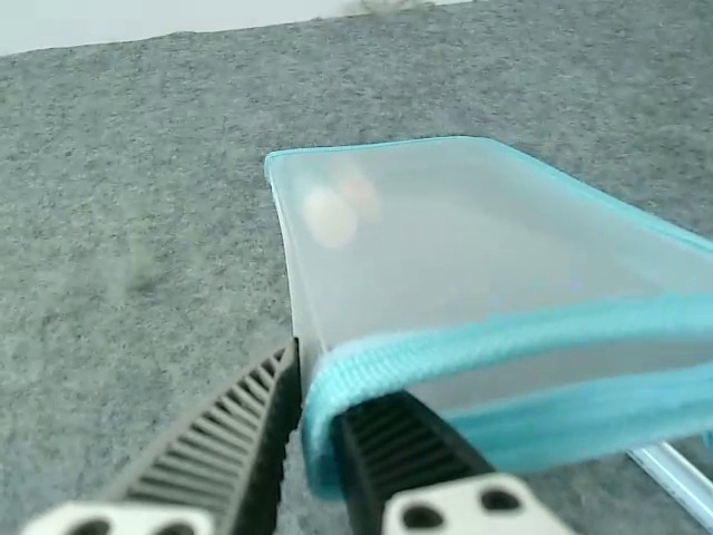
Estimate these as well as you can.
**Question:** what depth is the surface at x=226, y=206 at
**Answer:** 25 cm

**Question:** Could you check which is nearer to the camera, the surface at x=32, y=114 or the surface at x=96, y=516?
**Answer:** the surface at x=96, y=516

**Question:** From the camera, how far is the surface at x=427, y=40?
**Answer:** 31 cm

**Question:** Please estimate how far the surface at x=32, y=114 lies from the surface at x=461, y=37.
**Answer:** 27 cm

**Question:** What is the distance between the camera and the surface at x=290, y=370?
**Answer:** 11 cm

